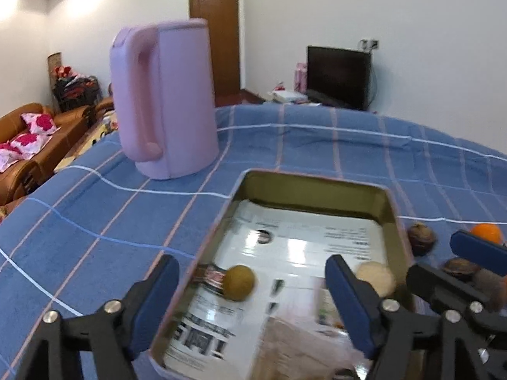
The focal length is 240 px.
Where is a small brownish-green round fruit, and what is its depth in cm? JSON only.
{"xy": [239, 280], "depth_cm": 16.0}
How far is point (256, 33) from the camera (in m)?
3.044
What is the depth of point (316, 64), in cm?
173.7
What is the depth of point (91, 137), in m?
1.551
